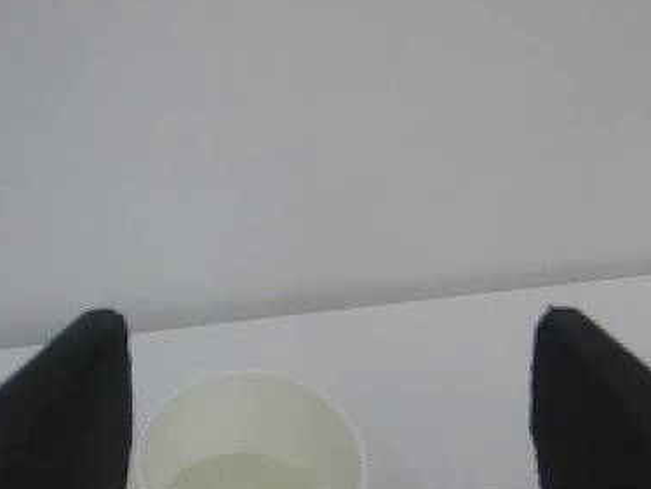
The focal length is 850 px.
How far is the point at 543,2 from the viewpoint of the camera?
517 mm

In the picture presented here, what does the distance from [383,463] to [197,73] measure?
0.24 meters

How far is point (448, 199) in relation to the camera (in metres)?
0.59

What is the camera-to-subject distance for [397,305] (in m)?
0.60

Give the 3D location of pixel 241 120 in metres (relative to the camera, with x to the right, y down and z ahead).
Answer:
(-0.050, -0.073, 0.505)

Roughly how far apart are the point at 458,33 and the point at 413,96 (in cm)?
4.8

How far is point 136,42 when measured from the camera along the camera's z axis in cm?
45.6

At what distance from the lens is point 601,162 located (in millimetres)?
608

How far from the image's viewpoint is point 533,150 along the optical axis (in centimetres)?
58.3

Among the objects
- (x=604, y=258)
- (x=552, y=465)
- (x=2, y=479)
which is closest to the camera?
(x=2, y=479)

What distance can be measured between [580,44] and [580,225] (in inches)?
5.92

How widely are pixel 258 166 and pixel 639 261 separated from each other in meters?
0.33

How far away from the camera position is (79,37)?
44.5 centimetres

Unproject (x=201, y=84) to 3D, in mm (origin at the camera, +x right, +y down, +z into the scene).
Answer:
(-71, -91, 483)

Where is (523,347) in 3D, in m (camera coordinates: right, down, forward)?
(0.131, 0.067, 0.581)

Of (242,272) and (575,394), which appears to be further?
(242,272)

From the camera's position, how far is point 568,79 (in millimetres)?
557

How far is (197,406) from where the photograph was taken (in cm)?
34.8

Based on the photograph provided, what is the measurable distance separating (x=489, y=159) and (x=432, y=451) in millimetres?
198

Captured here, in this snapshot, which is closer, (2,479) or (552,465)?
(2,479)

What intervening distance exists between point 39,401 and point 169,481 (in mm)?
265

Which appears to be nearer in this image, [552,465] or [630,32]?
[552,465]

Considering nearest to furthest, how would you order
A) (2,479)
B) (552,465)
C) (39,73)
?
(2,479) < (552,465) < (39,73)
